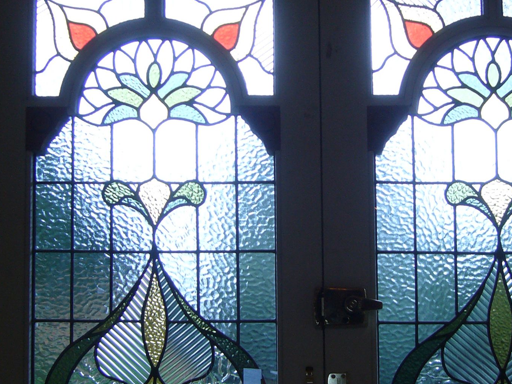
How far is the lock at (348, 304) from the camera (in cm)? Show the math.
Edge pixels: (314, 307), (382, 306)
True span ≈ 13.6 cm
Apparent span = √((382 − 314)² + (307 − 306)²) = 68 px
Focal length ≈ 980 px
Depth = focal length × true span ÷ apparent span = 980 × 13.6 ÷ 68 = 196.0 cm
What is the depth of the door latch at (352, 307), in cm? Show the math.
Edge pixels: (314, 307), (382, 305)
True span ≈ 13.6 cm
Apparent span = √((382 − 314)² + (307 − 305)²) = 68 px
Depth = focal length × true span ÷ apparent span = 980 × 13.6 ÷ 68 = 196.0 cm
